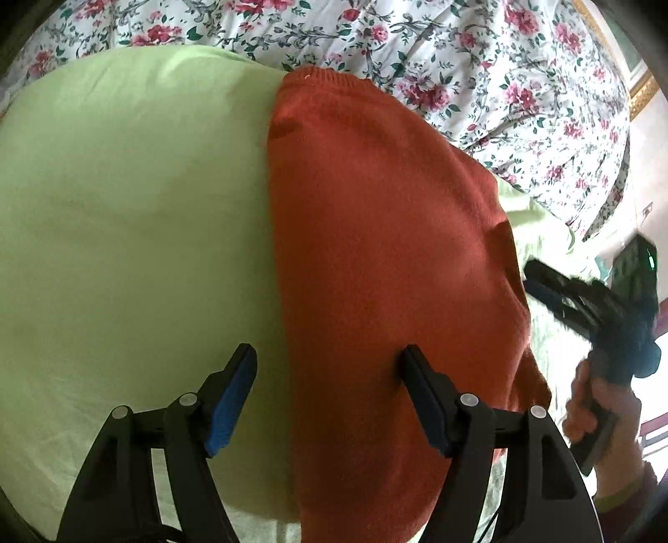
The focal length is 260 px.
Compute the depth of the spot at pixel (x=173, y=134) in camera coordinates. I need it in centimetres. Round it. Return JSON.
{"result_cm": 13}
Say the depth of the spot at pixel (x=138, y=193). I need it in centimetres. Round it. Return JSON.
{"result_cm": 12}
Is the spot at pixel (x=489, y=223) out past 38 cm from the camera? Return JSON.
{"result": false}
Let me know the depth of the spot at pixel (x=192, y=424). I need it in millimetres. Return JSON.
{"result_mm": 62}
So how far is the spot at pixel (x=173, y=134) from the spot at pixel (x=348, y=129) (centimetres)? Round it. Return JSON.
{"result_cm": 12}
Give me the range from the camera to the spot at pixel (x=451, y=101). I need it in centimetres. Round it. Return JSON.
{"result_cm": 19}
